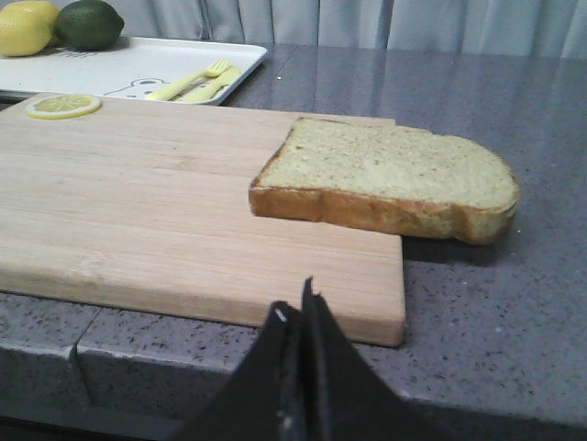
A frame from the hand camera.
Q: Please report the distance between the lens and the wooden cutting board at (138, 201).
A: The camera is 0.260 m from the wooden cutting board at (138, 201).
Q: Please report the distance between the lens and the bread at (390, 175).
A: The camera is 0.257 m from the bread at (390, 175).
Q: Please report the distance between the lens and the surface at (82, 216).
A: The camera is 0.246 m from the surface at (82, 216).
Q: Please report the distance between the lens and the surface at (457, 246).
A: The camera is 0.259 m from the surface at (457, 246).
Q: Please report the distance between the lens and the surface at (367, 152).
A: The camera is 0.287 m from the surface at (367, 152).
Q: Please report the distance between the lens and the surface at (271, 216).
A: The camera is 0.249 m from the surface at (271, 216).
